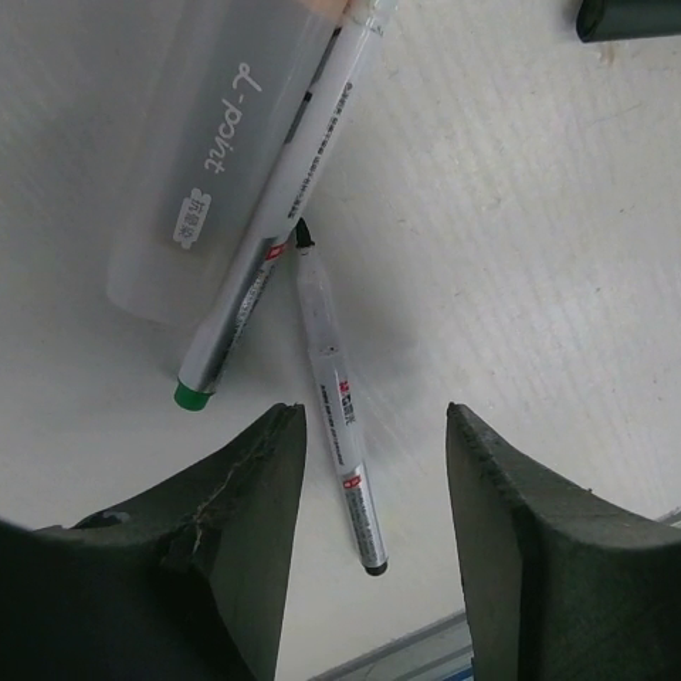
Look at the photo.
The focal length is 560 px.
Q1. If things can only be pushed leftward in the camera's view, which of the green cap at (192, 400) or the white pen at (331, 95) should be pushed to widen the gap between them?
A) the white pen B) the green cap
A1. B

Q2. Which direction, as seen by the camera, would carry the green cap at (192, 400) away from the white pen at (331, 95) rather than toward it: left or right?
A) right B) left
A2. B

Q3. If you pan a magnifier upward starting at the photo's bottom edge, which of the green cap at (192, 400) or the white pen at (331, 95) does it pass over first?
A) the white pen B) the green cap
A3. B

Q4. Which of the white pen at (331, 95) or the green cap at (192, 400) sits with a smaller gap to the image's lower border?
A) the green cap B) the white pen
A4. A

